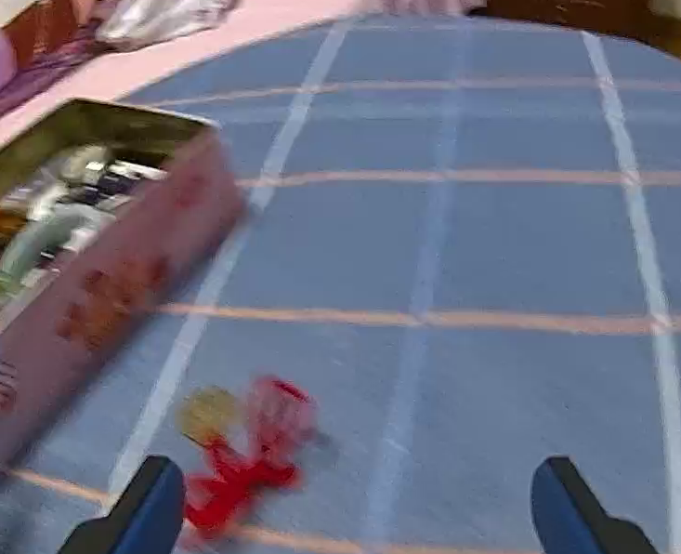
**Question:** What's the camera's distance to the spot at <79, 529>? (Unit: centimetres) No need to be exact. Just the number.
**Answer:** 8

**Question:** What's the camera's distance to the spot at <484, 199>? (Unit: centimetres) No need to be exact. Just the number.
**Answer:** 25

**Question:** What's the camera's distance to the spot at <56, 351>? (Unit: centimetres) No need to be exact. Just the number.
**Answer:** 21

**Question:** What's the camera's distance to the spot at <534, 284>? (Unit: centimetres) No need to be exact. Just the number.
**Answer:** 21

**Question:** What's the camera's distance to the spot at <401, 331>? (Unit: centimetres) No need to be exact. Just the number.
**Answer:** 21

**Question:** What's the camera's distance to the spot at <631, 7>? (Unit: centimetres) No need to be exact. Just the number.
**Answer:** 134

